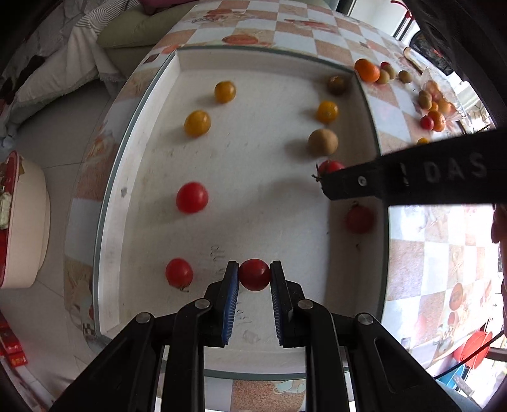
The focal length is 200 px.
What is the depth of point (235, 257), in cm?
13.9
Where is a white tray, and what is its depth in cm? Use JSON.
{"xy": [109, 203], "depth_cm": 11.6}
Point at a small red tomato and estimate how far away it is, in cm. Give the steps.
Pixel: (254, 274)
Endpoints: (254, 258), (254, 291)
Span in pixels = 291 − 258 = 33 px
True span ≈ 2.0 cm
Depth = focal length × true span / span in pixels = 200 × 2.0 / 33 = 12.1 cm
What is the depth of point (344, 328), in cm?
6.5
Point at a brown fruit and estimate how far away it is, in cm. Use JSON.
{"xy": [322, 142], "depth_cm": 14.1}
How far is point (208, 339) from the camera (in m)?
0.063
